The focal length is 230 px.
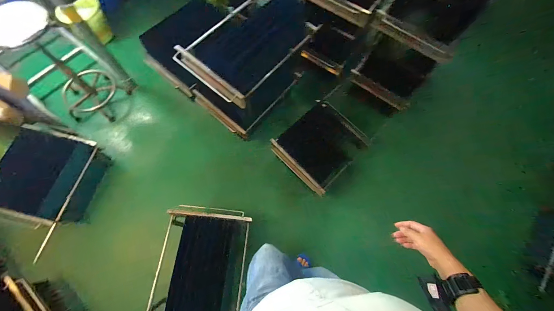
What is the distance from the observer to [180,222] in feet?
3.74

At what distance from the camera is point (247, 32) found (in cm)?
123.3

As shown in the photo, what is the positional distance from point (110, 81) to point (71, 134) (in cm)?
45.8

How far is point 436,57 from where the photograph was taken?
1.09 metres

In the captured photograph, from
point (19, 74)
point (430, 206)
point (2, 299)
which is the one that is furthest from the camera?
point (19, 74)

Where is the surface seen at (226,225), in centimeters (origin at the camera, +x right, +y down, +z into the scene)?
(-25.0, 34.4, 115.2)

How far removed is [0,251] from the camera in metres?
1.13

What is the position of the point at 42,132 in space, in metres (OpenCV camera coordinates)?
(-1.217, -0.121, 1.215)

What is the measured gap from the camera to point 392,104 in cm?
127.0

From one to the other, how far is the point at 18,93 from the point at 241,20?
4.682 ft

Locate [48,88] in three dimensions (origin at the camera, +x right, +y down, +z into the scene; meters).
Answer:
(-1.455, -0.424, 1.487)

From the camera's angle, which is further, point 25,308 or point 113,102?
point 113,102

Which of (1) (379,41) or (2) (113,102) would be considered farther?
(2) (113,102)

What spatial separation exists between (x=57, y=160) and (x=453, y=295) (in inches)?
67.47

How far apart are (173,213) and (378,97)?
1297 millimetres

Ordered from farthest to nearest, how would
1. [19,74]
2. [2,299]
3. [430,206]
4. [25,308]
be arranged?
[19,74], [2,299], [25,308], [430,206]

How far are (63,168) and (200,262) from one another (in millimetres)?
908

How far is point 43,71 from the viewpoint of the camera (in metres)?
1.46

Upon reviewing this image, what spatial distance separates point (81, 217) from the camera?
4.348 feet

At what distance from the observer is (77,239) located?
4.251 feet

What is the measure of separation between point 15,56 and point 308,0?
197.0 cm

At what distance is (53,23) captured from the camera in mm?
1118
